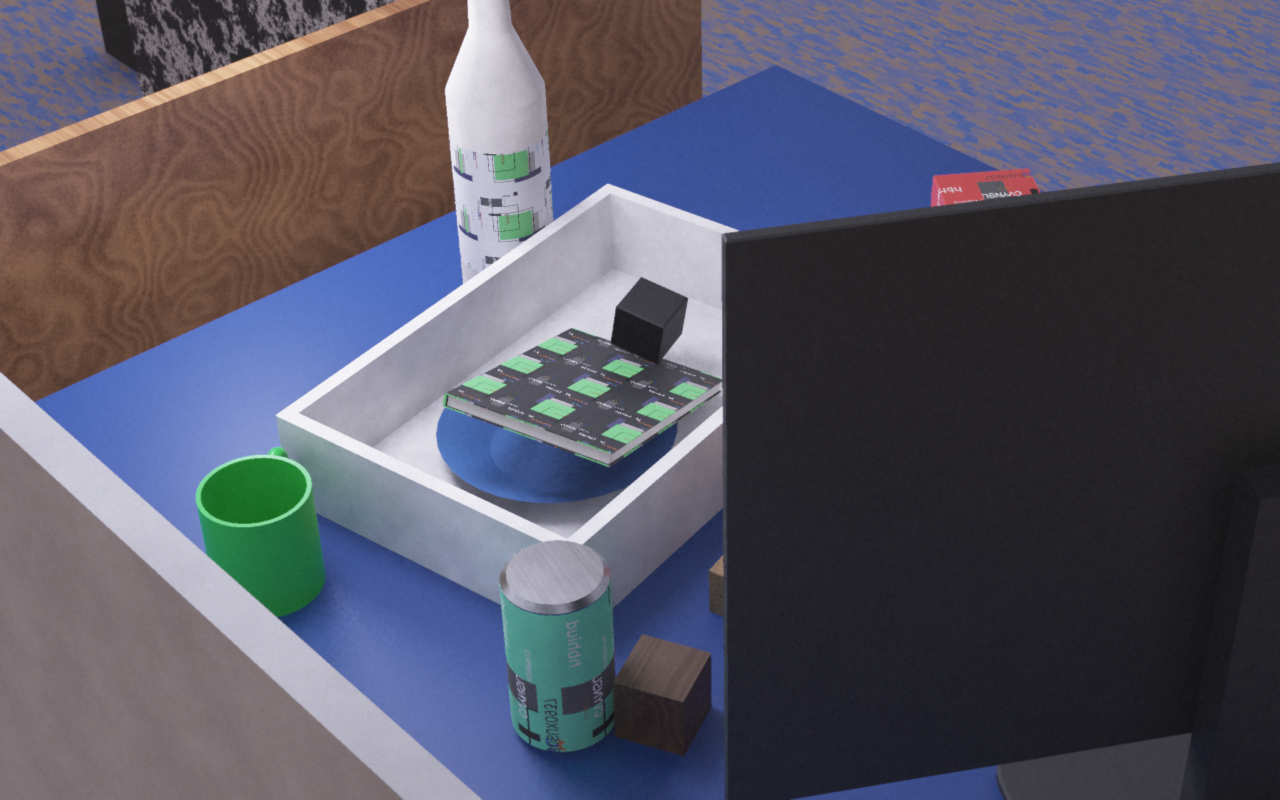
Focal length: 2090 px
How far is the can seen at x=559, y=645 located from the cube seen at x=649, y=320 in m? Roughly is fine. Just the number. 0.4
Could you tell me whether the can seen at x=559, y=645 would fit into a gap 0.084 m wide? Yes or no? yes
